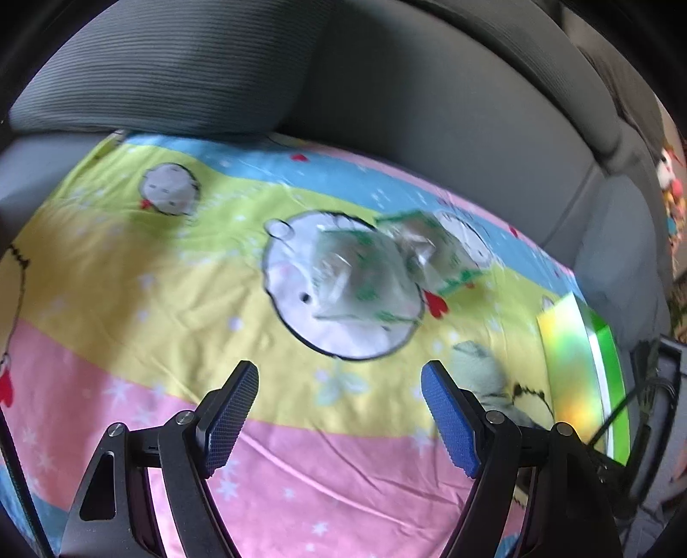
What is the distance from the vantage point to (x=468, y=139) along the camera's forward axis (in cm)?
39.4

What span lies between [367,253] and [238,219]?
0.13 m

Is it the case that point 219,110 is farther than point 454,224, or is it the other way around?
point 454,224

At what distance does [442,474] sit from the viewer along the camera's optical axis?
15.1 centimetres

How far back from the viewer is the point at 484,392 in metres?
0.20

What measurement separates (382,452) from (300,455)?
2.14 inches

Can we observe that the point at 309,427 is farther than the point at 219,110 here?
No

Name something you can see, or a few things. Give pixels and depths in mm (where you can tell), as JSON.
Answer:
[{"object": "bags", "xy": [361, 274], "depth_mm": 157}, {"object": "box", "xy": [575, 373]}, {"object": "scrunchie", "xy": [476, 369], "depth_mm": 204}, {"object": "grey cushion", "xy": [172, 73]}]

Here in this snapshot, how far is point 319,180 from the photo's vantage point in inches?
11.54

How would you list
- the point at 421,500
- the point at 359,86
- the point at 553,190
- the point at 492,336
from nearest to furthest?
1. the point at 421,500
2. the point at 492,336
3. the point at 359,86
4. the point at 553,190

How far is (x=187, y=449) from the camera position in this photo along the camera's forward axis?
0.179 ft

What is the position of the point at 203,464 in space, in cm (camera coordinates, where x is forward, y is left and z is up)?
(5.6, 3.9, -4.8)

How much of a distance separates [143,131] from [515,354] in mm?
523

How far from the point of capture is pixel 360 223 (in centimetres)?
26.6

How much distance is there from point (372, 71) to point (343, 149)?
155mm

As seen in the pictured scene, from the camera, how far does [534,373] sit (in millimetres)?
236

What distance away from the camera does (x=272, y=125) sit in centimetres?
30.3

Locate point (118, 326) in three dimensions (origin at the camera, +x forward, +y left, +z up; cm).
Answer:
(13.3, 15.3, -2.3)
